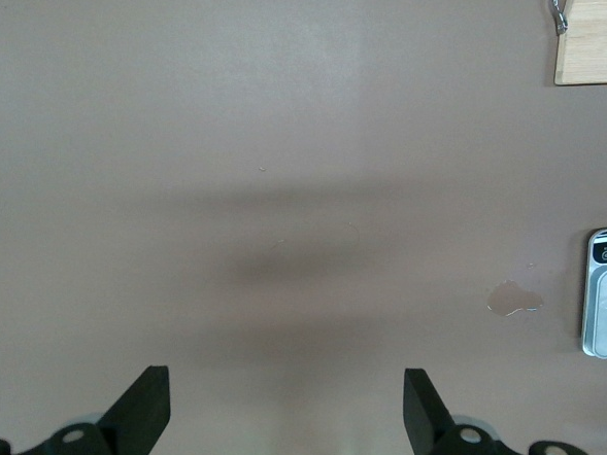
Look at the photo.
measured depth of point (179, 255) (centimetres):
55.0
farther of point (86, 62) and point (333, 364):
point (333, 364)
farther from lens, point (443, 54) or point (315, 392):
point (315, 392)
line length point (415, 118) to point (443, 54) (centimetres):
8.4
